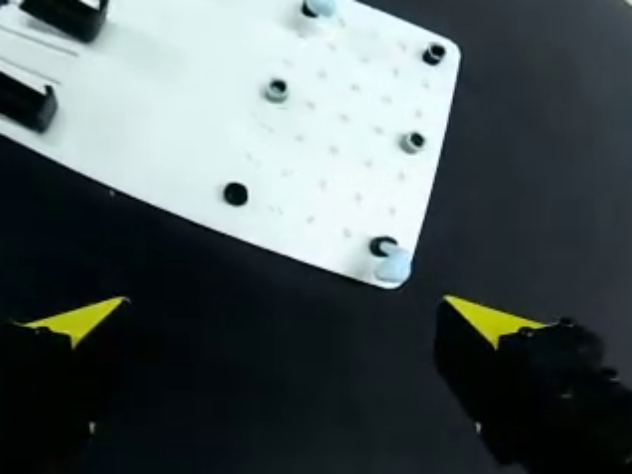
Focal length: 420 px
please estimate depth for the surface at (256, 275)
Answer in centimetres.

~21.5 cm

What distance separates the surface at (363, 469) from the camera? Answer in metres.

~0.220 m

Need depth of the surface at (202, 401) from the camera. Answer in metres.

~0.207 m

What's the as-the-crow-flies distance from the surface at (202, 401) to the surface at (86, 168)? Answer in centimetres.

~13.8 cm

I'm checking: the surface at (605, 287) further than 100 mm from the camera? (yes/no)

yes

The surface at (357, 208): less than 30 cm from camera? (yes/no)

yes

